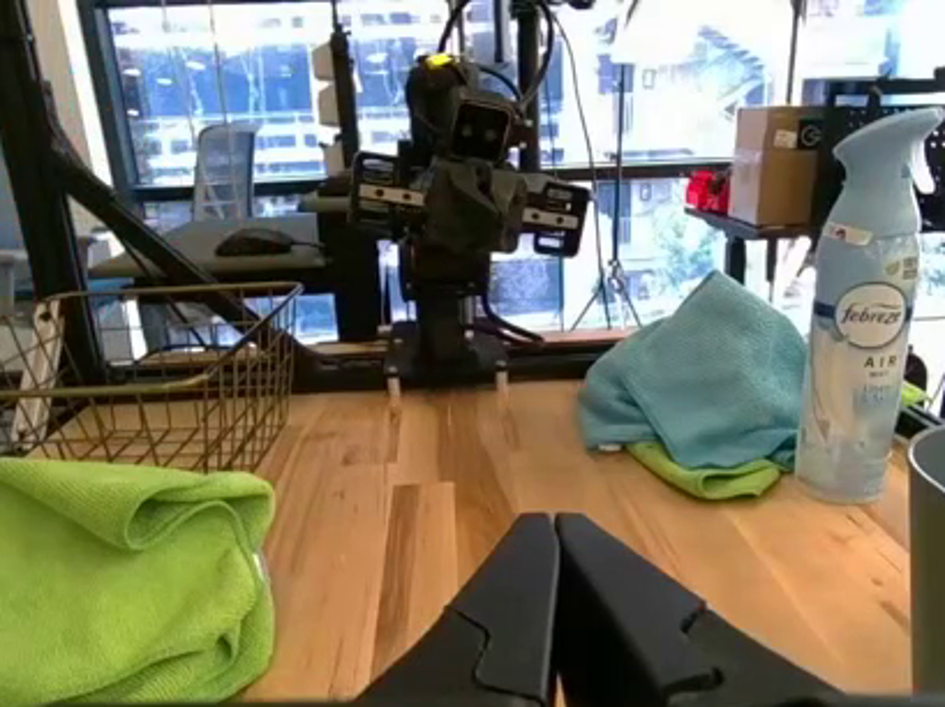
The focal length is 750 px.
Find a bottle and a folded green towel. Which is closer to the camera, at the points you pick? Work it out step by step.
Bottle: pixel (858, 303), depth ≈ 45.3 cm
Folded green towel: pixel (63, 588), depth ≈ 34.8 cm
Depths: 34.8 < 45.3
Closer to the camera: folded green towel
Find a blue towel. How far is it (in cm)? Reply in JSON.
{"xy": [696, 373], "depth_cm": 56.7}
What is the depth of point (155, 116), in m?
3.53
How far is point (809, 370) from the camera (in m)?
0.50
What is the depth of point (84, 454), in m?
0.63
